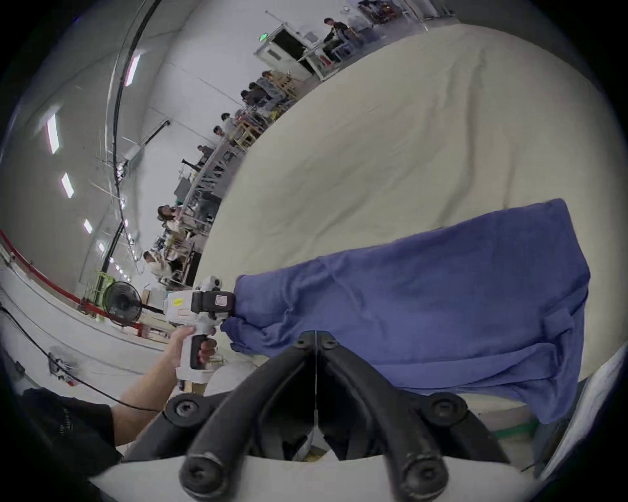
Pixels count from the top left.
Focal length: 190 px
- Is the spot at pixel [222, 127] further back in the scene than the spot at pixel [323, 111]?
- yes
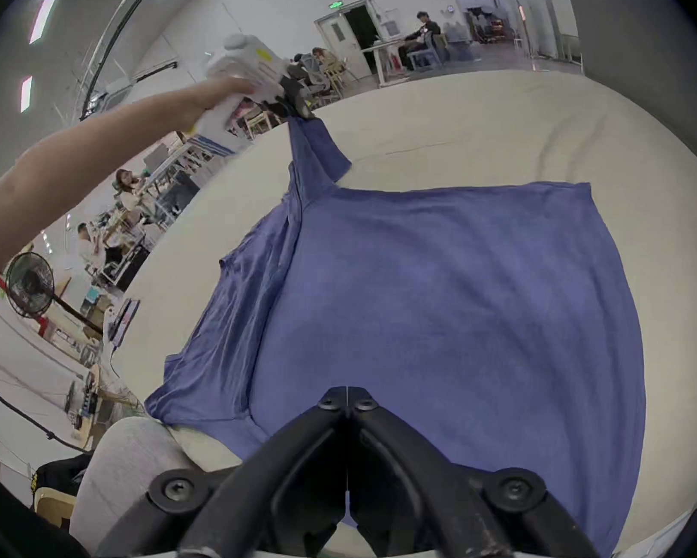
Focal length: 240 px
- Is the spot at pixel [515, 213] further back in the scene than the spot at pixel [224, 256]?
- no
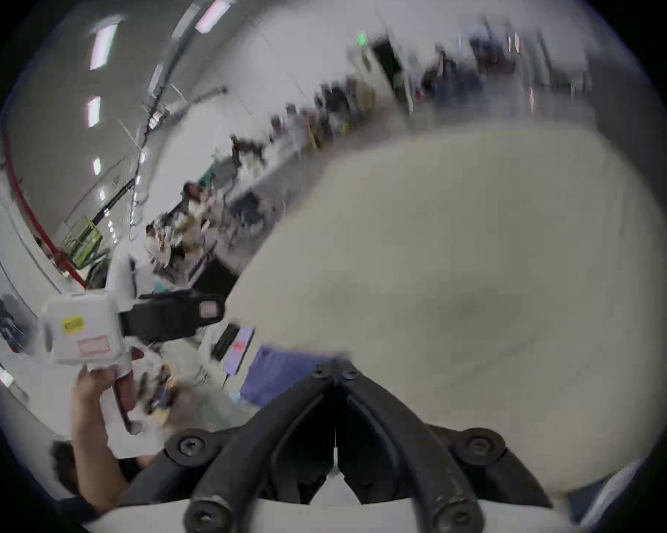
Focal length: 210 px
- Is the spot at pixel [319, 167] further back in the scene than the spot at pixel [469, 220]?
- yes
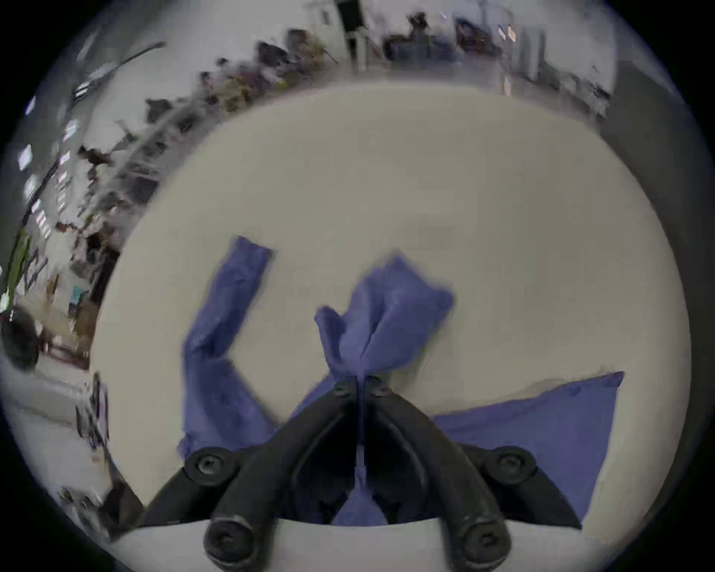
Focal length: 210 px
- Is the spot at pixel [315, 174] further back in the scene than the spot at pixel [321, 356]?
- yes
